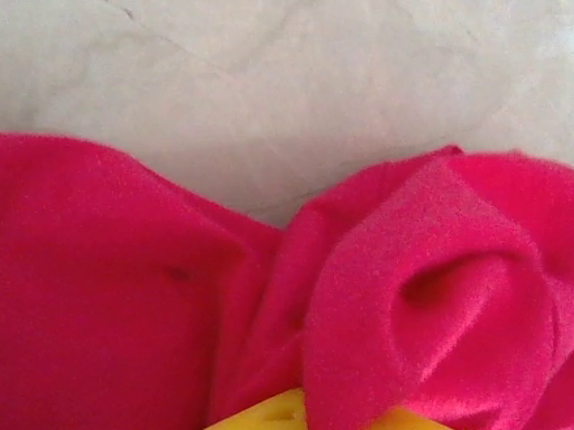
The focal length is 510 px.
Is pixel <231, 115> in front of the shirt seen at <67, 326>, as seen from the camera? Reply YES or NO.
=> NO
